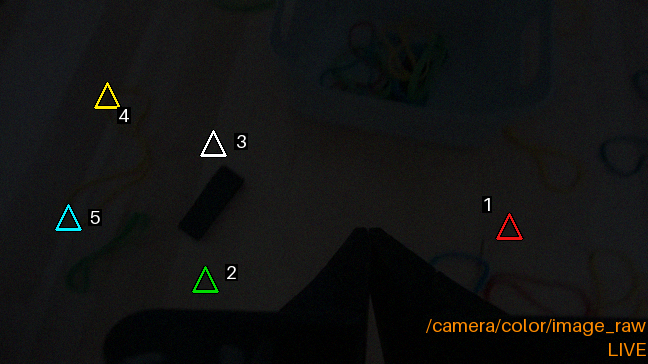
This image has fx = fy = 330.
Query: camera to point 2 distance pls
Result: 245 millimeters
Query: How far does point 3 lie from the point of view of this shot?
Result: 280 millimeters
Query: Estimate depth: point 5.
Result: 255 millimeters
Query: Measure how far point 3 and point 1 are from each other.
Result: 256 millimeters
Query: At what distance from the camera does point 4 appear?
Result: 290 millimeters
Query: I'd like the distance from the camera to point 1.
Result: 266 millimeters
